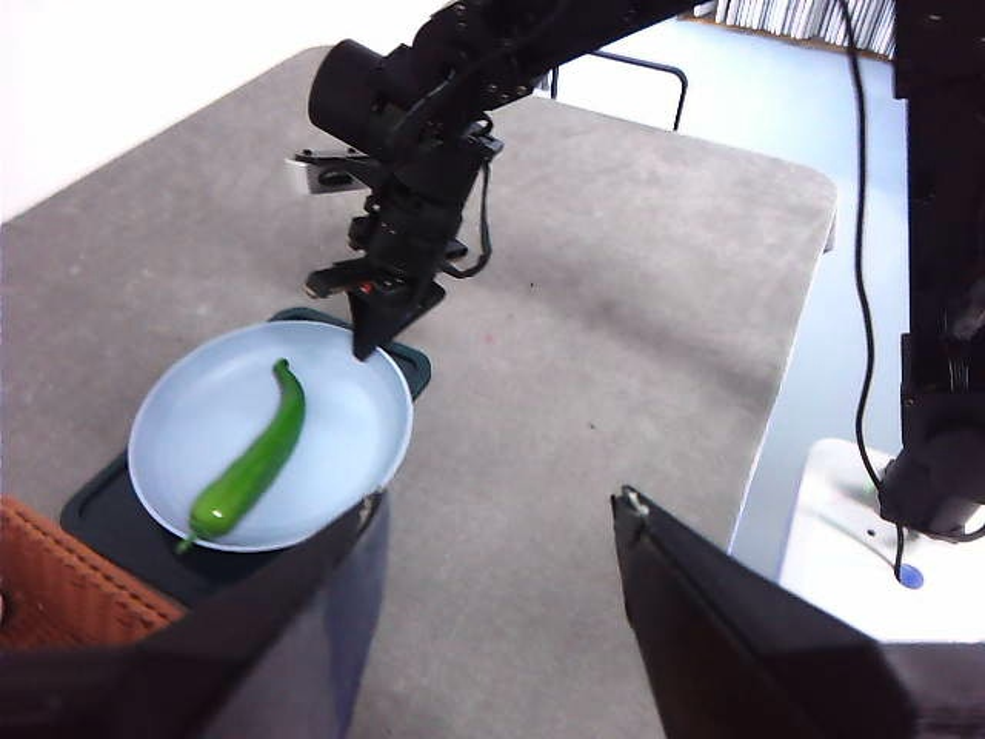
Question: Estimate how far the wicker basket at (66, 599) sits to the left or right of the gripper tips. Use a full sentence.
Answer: Laterally, the wicker basket at (66, 599) lies away from the gripper tips by 26.9 centimetres to the left.

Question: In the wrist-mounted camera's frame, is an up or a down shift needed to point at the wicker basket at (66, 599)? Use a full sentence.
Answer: Aiming the end effector at the wicker basket at (66, 599) requires, in the camera image, a move down.

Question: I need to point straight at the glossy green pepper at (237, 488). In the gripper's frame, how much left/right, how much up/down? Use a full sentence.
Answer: The alignment correction needed for the glossy green pepper at (237, 488) in gripper coordinates is 18.9 centimetres to the left and 18.0 centimetres down.

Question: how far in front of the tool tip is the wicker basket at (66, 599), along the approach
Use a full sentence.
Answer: Moving straight along its axis, the tool tip reaches the level of the wicker basket at (66, 599) after 24.9 centimetres.

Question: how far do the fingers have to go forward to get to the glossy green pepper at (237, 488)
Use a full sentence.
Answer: The fingertips would draw level with the glossy green pepper at (237, 488) after a forward move of 32.9 centimetres.

